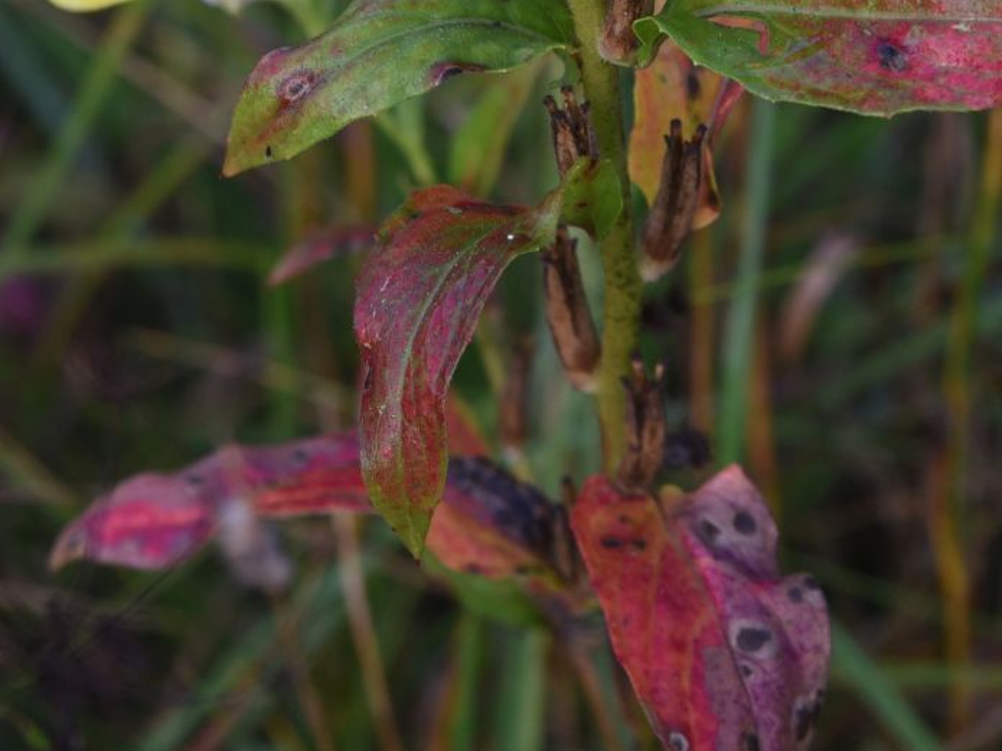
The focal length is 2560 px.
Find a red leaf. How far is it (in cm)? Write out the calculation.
Position in the image: (316, 486)
Endpoints: (80, 516), (555, 508)
Size in pixels = √((555 - 80)² + (516 - 508)²) = 475 px
Real size ≈ 6.6 cm
Depth = focal length × real size / size in pixels = 2560 × 6.6 / 475 = 35.6 cm
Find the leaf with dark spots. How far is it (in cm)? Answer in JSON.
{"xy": [875, 7], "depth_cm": 30.7}
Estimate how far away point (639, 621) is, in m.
0.319
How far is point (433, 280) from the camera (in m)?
0.308
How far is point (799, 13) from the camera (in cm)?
30.8
